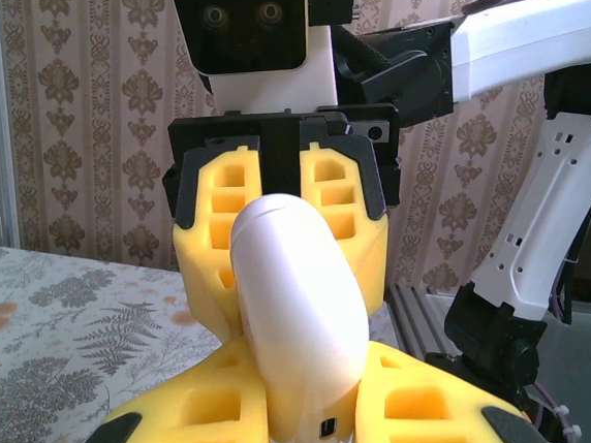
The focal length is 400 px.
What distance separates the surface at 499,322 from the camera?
38.6 cm or so.
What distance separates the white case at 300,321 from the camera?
6.5 cm or so.
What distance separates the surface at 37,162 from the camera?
72.1 cm or so.
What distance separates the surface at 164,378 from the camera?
45.9 cm or so.
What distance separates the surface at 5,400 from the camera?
40.5 cm or so.
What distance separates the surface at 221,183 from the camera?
13.7 cm or so.
